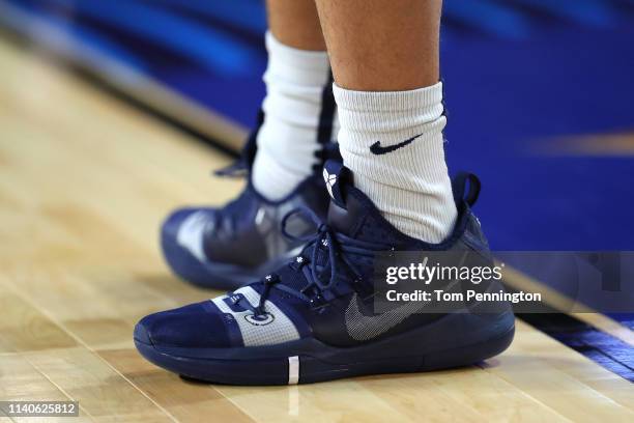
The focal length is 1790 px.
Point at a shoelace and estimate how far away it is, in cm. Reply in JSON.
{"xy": [312, 263], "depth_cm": 148.4}
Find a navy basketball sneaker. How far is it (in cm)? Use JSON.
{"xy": [329, 308], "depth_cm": 146.6}
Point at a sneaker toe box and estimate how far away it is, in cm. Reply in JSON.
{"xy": [183, 329], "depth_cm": 145.3}
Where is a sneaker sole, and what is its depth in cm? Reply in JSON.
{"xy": [343, 362], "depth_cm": 147.2}
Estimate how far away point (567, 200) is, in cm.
193.2
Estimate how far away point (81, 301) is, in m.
1.70
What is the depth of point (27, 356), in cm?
152.7
